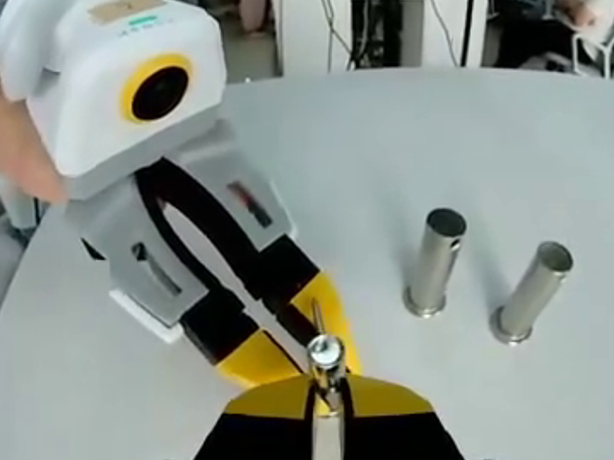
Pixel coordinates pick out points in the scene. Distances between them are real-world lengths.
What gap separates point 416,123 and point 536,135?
0.14 m

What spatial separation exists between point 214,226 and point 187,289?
0.03 metres

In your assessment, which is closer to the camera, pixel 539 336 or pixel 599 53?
pixel 539 336

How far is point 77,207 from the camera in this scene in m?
0.12

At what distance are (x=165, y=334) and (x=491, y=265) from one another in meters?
0.19

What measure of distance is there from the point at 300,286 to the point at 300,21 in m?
1.83

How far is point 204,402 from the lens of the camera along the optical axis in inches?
6.55

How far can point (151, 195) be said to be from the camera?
0.461 ft

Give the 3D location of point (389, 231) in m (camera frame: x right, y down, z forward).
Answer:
(0.056, 0.001, 0.242)

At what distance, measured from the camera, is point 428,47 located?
1.75 meters

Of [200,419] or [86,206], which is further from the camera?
[200,419]

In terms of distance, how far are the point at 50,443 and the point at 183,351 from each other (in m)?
0.11

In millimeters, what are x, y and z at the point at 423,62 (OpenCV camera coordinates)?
(655, -940, 1815)

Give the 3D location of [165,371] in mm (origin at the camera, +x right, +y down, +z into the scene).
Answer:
(-78, 79, 179)

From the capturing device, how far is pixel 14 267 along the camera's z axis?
24.1 cm

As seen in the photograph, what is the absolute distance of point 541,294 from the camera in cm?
14.4

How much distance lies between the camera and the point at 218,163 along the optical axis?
0.16 meters

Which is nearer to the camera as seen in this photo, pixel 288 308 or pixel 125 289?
pixel 125 289

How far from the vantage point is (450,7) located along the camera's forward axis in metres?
1.55

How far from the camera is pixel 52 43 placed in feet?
0.28

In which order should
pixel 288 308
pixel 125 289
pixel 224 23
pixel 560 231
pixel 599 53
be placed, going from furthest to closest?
pixel 224 23 > pixel 599 53 > pixel 560 231 > pixel 288 308 > pixel 125 289

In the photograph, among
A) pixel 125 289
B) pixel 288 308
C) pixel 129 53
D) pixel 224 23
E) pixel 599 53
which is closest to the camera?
pixel 129 53

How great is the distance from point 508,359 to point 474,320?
1.24 inches
